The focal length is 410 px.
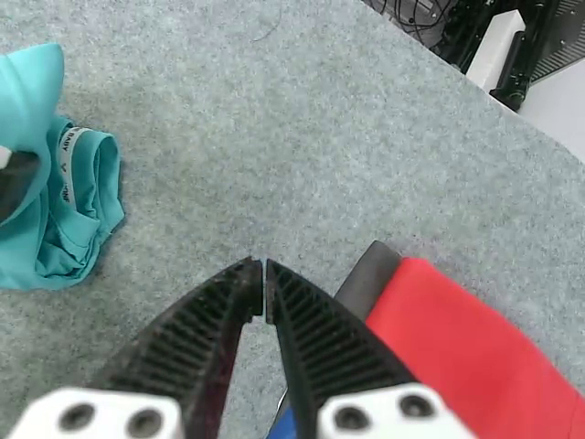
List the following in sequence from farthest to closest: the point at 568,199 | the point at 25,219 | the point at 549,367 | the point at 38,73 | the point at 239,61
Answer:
the point at 568,199, the point at 239,61, the point at 549,367, the point at 25,219, the point at 38,73

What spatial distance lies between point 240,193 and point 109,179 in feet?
0.30

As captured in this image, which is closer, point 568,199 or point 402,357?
point 402,357

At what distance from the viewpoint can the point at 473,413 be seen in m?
0.26

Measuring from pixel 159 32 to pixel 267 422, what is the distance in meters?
0.30

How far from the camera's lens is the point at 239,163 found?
1.056 ft

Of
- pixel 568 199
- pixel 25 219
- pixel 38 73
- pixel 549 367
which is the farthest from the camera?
pixel 568 199

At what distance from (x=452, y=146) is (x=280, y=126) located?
0.15 metres

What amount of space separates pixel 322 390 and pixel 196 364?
0.03 meters

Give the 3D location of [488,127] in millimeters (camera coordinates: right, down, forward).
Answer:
(182, -79, 378)

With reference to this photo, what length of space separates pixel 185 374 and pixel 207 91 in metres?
0.27

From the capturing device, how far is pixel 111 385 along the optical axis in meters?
0.08

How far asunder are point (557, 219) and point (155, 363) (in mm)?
406

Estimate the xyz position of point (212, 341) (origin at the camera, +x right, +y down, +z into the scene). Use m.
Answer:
(-0.017, 0.029, 0.096)

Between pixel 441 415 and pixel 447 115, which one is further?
pixel 447 115

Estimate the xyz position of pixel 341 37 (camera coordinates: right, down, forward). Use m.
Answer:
(0.046, -0.150, 0.355)

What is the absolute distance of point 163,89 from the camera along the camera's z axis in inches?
12.41

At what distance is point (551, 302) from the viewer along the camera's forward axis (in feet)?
1.22

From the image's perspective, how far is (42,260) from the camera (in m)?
0.26

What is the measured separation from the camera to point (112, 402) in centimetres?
7.5

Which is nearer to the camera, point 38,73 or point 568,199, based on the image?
point 38,73

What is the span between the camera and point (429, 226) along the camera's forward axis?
353 millimetres

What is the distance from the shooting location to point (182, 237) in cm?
30.4
